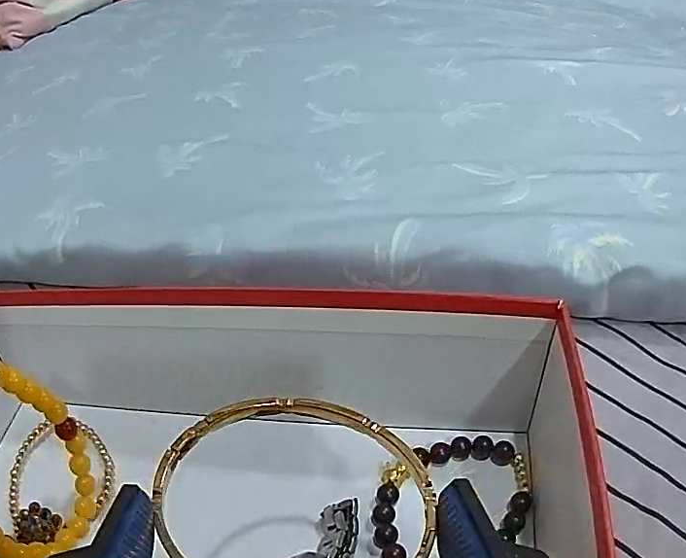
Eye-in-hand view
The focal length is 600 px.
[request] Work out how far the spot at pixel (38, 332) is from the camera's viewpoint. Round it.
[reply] 22 cm.
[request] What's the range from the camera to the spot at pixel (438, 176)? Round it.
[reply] 31 cm.
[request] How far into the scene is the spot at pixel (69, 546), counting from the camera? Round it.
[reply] 19 cm.
